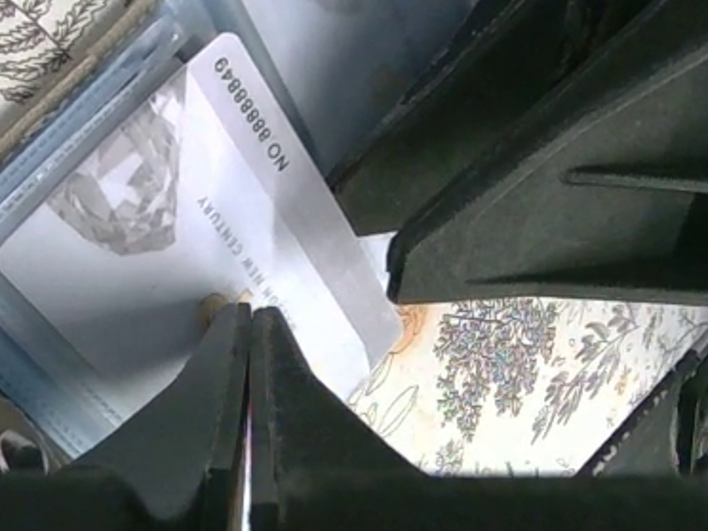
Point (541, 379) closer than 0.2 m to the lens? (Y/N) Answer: N.
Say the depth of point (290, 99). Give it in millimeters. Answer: 155 mm.
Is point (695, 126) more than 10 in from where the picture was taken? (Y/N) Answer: N.
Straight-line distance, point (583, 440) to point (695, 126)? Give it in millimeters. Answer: 222 mm.
